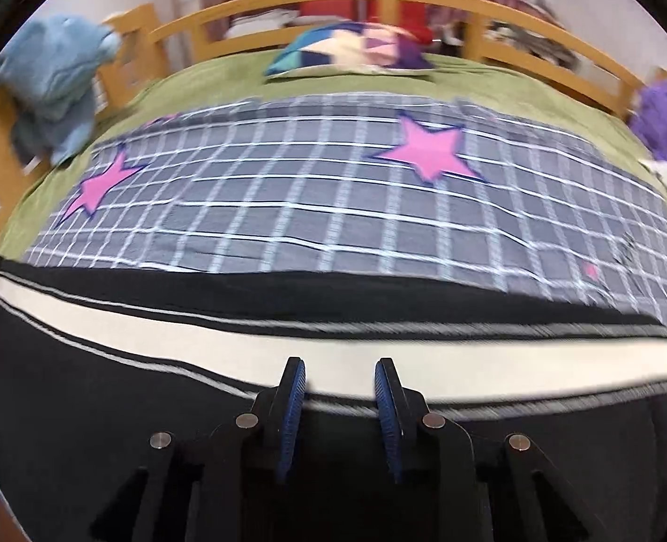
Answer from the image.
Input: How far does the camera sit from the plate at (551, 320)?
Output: Plate not visible
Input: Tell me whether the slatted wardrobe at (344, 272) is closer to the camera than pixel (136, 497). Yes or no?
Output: Not in this picture
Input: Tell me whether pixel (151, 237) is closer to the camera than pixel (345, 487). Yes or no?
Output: No
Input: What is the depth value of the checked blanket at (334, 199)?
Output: About 9.7 inches
